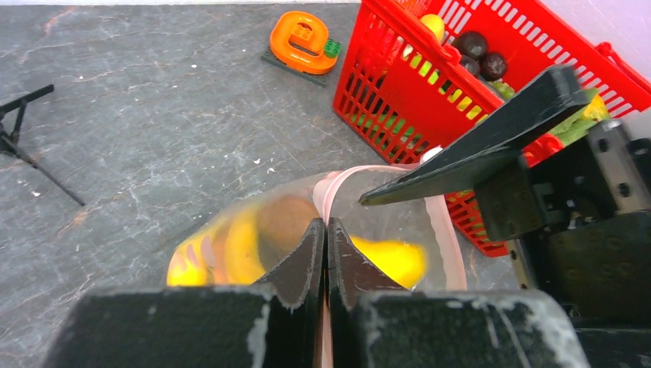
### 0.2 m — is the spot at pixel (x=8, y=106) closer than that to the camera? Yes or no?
No

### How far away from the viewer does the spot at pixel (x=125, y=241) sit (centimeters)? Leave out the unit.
40

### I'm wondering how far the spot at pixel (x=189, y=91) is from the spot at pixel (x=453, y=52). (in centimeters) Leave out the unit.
39

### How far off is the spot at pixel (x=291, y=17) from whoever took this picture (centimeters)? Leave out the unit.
63

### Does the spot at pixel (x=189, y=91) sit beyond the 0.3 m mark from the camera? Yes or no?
Yes

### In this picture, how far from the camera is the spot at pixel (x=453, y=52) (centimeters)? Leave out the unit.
36

